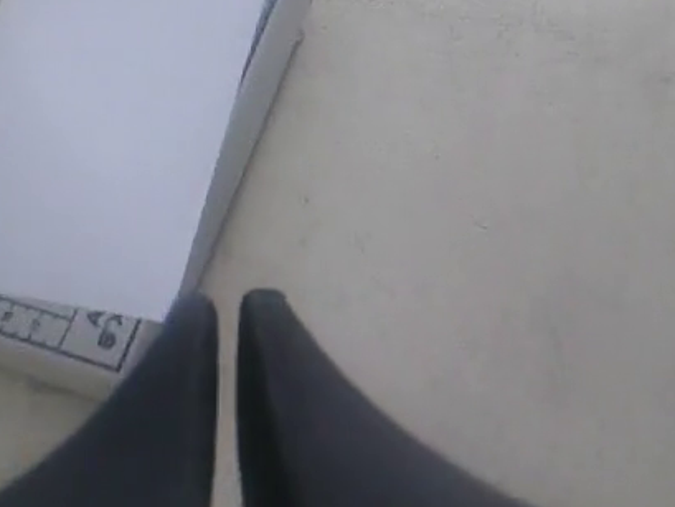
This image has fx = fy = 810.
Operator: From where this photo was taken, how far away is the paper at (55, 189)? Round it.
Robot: 0.27 m
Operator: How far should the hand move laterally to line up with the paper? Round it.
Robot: 0.06 m left
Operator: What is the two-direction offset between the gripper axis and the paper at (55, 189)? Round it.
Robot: 0.06 m left / 0.03 m down
